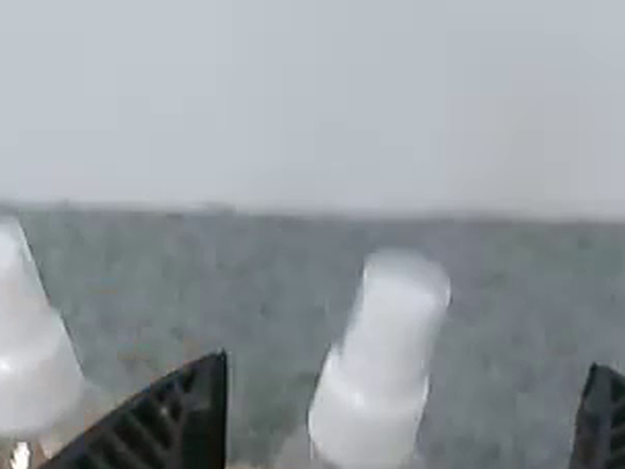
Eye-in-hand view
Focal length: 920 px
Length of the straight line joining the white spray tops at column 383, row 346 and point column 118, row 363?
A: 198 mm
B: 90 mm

A

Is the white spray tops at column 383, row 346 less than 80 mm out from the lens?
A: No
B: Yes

A

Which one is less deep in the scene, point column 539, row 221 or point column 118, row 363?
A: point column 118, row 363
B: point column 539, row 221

A

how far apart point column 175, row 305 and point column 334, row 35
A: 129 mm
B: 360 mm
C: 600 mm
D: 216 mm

A

